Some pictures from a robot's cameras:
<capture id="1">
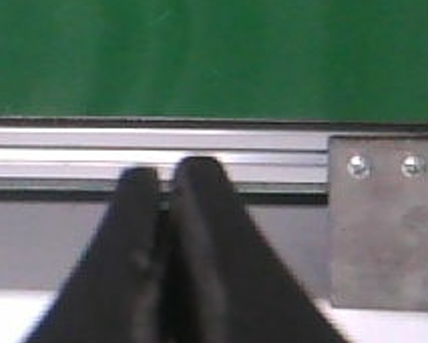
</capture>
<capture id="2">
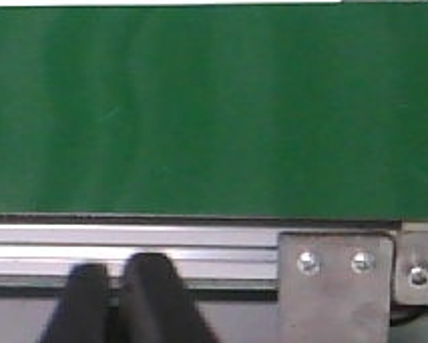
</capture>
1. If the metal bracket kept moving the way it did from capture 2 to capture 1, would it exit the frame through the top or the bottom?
the top
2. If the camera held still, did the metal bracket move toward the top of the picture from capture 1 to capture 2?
no
